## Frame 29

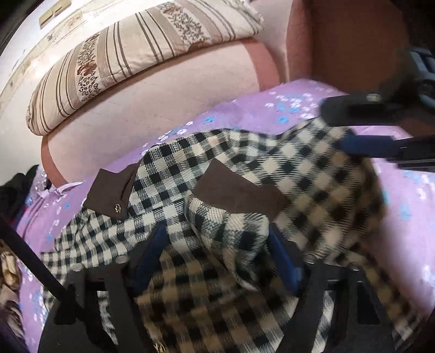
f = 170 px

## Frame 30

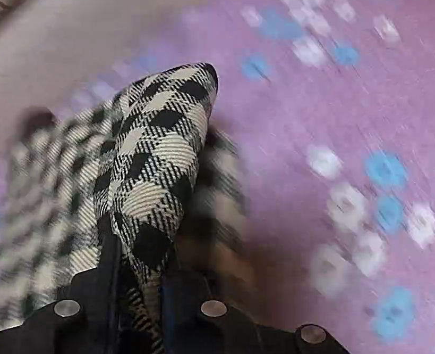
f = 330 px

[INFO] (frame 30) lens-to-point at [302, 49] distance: 25.0 centimeters
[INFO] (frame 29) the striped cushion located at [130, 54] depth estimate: 24.0 centimeters
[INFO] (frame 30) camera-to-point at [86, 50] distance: 39.1 centimeters
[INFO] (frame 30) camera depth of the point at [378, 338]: 13.9 centimeters
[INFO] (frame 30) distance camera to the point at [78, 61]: 39.9 centimeters
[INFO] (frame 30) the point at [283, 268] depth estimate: 18.2 centimeters
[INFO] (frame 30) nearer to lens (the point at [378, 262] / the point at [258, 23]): The point at [378, 262]
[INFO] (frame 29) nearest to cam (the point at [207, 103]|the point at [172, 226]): The point at [172, 226]
